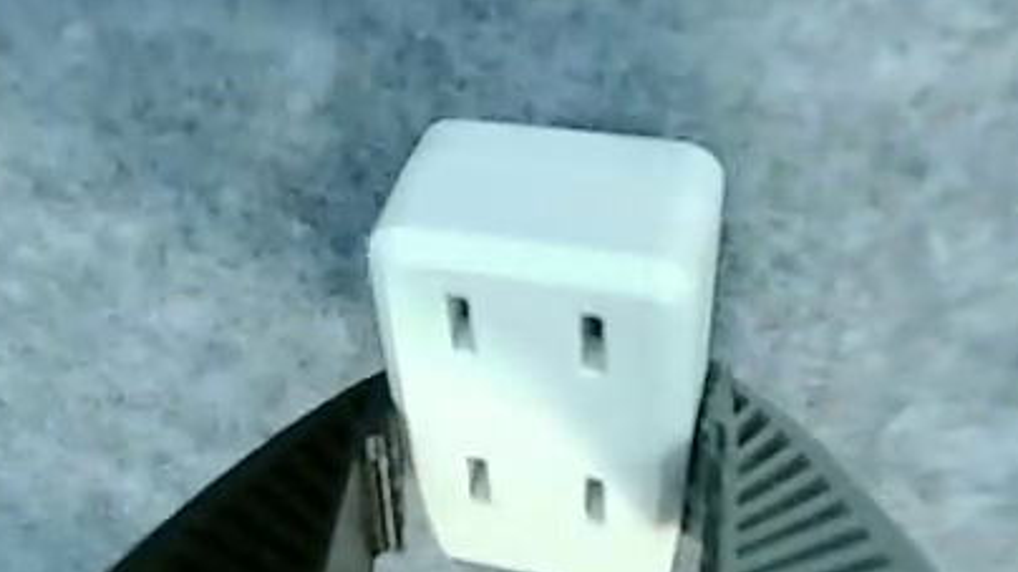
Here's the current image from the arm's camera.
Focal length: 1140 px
### Measure the width of the white plug at (537, 255) from the image.
I'd put it at 3.4 cm.

### What's the camera's distance to the white plug at (537, 255)?
That's 11.5 cm.

